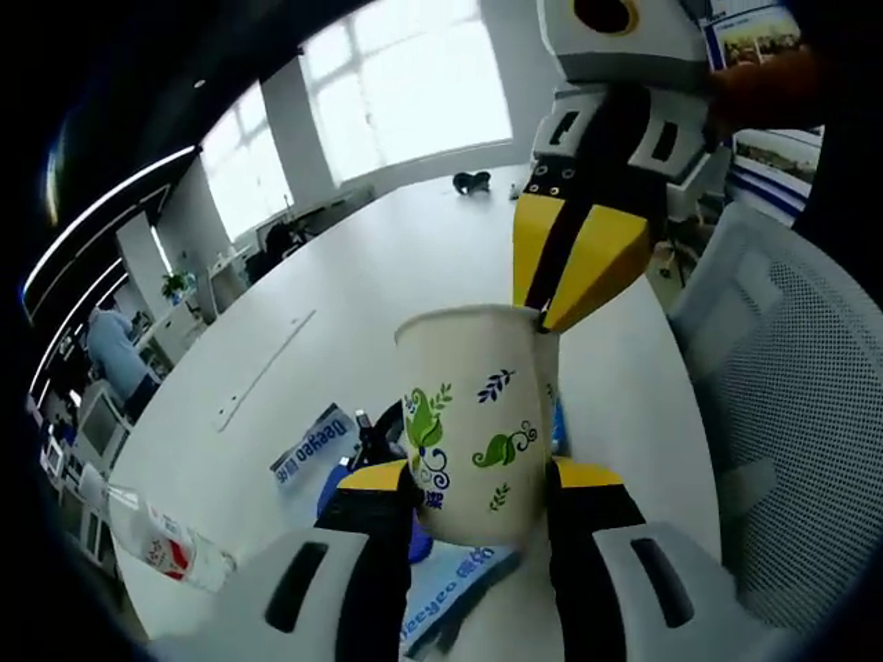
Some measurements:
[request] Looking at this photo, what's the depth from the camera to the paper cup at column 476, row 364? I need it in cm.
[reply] The distance between the lens and the paper cup at column 476, row 364 is 9.1 centimeters.
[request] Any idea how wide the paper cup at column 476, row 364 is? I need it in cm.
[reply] The paper cup at column 476, row 364 has a width of 5.2 centimeters.
